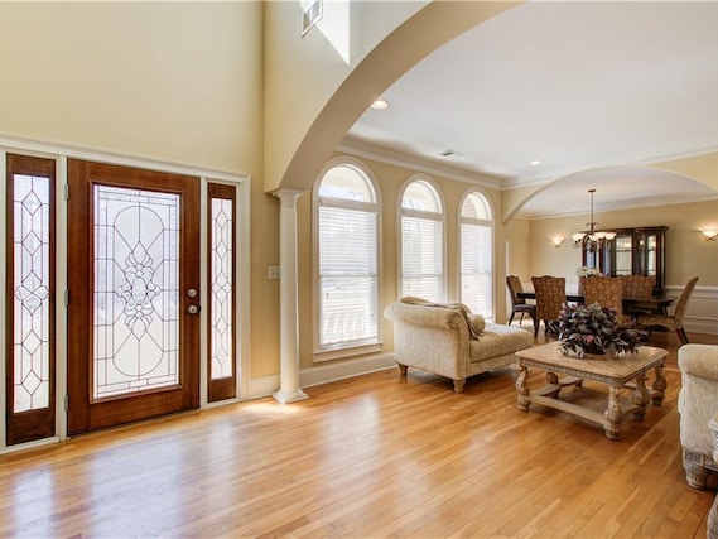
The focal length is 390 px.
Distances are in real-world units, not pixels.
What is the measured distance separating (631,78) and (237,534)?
162 inches

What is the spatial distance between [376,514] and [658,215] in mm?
8516

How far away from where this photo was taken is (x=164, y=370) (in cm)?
314

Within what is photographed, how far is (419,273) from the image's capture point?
5.21 metres

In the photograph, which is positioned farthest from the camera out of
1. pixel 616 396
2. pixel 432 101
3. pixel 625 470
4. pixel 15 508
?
pixel 432 101

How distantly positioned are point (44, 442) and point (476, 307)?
535 centimetres

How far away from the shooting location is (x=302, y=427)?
297 cm

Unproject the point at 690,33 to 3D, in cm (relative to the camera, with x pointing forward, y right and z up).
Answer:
(257, 218, 155)

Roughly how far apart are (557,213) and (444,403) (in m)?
7.40

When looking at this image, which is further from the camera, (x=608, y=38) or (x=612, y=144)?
(x=612, y=144)

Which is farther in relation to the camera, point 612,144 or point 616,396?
point 612,144

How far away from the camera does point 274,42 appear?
3.52 metres

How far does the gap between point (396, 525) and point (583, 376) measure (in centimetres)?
190

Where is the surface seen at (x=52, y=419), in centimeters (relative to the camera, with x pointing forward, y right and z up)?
(267, -216, -105)

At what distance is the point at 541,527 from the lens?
6.04 ft

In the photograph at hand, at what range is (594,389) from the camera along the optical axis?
383 centimetres

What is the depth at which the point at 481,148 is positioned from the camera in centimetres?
477

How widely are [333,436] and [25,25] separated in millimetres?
3529

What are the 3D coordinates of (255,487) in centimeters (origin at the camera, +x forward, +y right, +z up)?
(216, -58, -123)

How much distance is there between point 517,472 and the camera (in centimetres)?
232

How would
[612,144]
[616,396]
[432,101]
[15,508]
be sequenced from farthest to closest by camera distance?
[612,144] → [432,101] → [616,396] → [15,508]

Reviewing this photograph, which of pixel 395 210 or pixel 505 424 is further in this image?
pixel 395 210

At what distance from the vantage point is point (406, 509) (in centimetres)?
197
